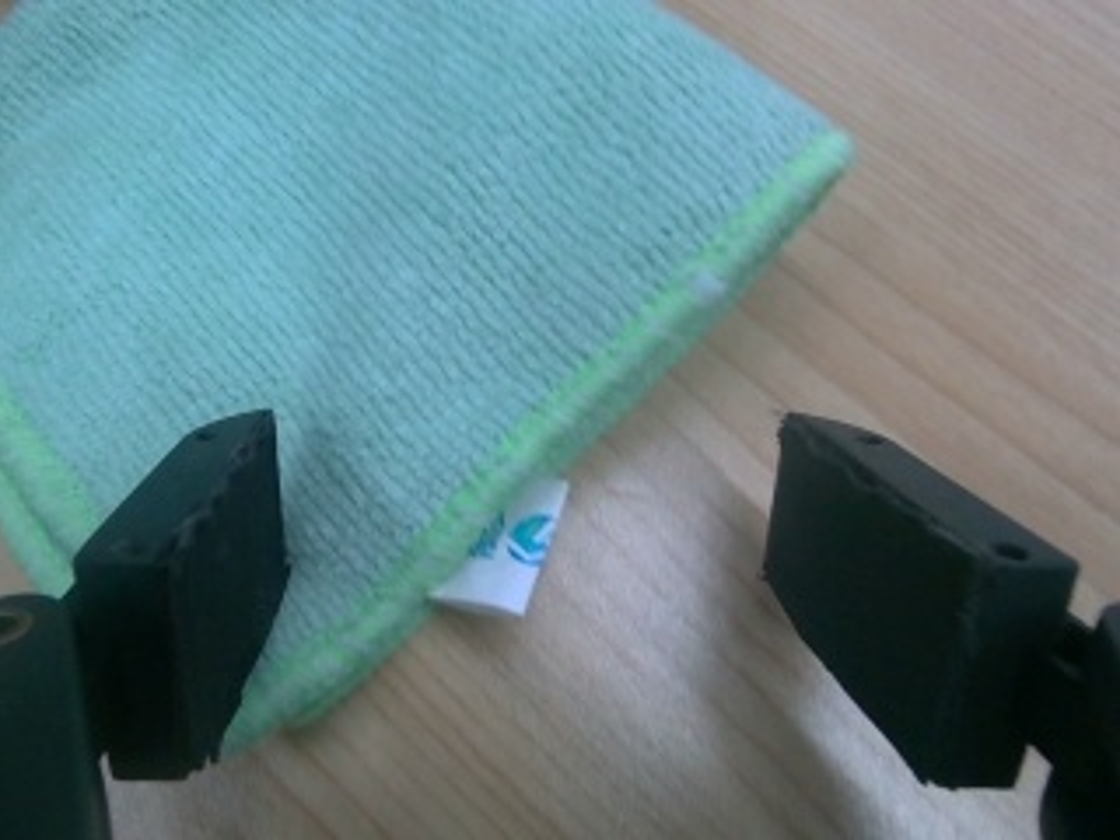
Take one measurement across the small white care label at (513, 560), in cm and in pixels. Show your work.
Physical size ≈ 2.1 cm
Endpoints: (471, 611), (565, 499)
Size in pixels = √((565 − 471)² + (611 − 499)²) = 146 px
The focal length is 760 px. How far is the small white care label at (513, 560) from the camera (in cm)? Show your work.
Depth = focal length × physical size ÷ size in pixels = 760 × 2.1 ÷ 146 = 10.9 cm
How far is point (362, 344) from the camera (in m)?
0.101
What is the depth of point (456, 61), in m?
0.108
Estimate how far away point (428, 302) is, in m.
0.100
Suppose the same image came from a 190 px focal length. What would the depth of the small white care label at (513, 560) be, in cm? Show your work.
Depth = focal length × physical size ÷ size in pixels = 190 × 2.1 ÷ 146 = 2.7 cm
